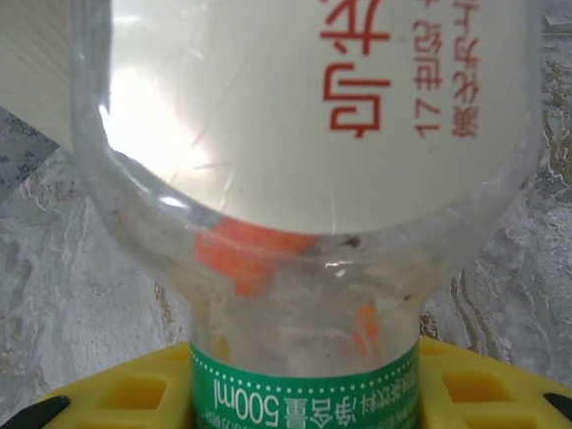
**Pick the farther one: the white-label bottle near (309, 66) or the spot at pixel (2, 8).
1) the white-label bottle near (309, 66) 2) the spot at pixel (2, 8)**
2)

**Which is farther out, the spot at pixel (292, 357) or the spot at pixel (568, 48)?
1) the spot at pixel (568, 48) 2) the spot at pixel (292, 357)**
1)

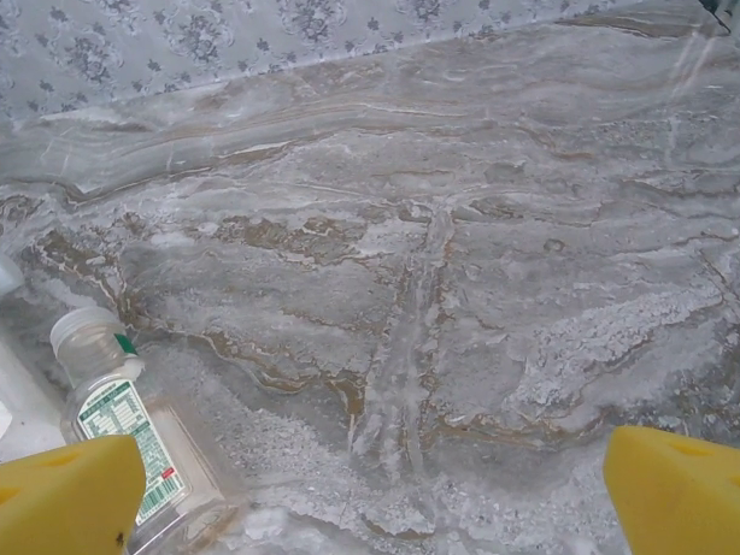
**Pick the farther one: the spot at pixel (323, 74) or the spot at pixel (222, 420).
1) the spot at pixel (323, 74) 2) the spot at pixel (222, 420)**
1)

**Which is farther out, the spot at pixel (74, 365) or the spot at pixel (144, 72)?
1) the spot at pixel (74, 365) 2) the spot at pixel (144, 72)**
2)

